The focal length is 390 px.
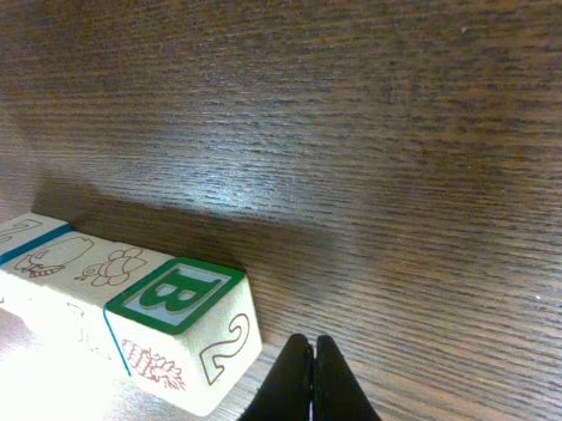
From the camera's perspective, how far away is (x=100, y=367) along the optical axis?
0.22 m

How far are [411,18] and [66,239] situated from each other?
0.15 metres

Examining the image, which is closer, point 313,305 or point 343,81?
point 343,81

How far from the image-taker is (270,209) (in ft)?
0.34

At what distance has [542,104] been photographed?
61 mm

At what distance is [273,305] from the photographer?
11.9 cm

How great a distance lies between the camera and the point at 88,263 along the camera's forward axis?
13.6 centimetres

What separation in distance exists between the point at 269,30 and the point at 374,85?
0.03 meters

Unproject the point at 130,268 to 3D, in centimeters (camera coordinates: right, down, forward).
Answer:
(-4.8, 1.9, 12.9)

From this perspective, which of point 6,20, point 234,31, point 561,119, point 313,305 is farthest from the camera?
point 6,20

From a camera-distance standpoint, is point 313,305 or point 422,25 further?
point 313,305

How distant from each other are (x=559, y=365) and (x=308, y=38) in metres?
0.09

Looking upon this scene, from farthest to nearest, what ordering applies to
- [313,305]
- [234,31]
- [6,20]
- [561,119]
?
[6,20]
[313,305]
[234,31]
[561,119]

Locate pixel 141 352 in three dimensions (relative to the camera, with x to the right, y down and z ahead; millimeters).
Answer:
(-38, 39, 109)

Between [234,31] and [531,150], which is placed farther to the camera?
[234,31]

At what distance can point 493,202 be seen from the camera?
0.234 ft

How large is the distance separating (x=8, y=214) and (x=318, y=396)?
192mm

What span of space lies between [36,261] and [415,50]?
141mm

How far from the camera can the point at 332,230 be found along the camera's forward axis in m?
0.10

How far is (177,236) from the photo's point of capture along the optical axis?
0.13 meters

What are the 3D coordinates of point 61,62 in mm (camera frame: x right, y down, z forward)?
(-67, -46, 124)

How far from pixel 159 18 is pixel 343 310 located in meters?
0.09

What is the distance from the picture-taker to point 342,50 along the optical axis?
75 mm
